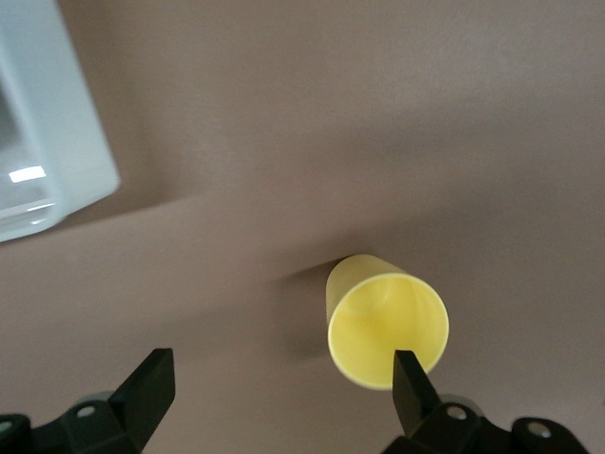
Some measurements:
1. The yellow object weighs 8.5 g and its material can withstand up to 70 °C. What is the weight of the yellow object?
The yellow object weighs 8.5 g.
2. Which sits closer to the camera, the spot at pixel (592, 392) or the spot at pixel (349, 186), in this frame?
the spot at pixel (349, 186)
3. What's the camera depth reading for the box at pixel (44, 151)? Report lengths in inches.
7.1 in
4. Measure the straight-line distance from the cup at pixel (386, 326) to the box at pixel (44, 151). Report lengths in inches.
9.5 in
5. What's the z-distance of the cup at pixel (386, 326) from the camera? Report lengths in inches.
11.1 in
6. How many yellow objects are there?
One
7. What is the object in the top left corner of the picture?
A whitish plastic container
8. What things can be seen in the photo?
A yellow cup, a whitish plastic container and two black gripper fingers are in view on a brownish surface.
